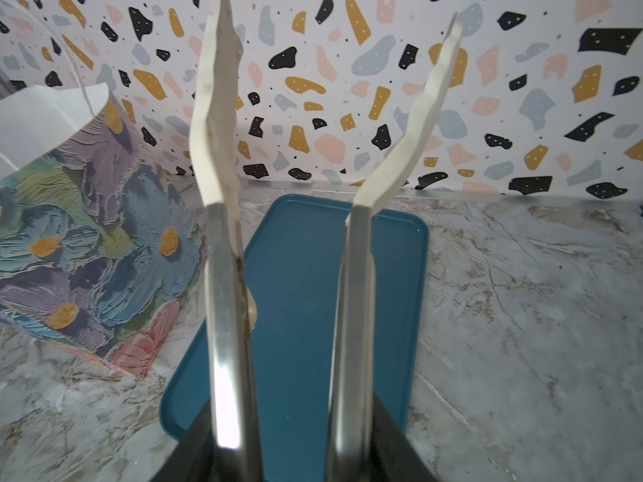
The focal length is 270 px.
Which of the spot at (283, 107) and the spot at (552, 370) is at the greater distance from the camera?
Answer:
spot at (283, 107)
Which of the spot at (33, 94) and the spot at (480, 42) is at the greater distance from the camera?
Answer:
spot at (480, 42)
Which of the spot at (198, 272) and the spot at (165, 293) is at the greater distance from the camera?
Answer:
spot at (198, 272)
Between the spot at (480, 42) and the spot at (198, 272), how far is it in centimetres?
Answer:
49
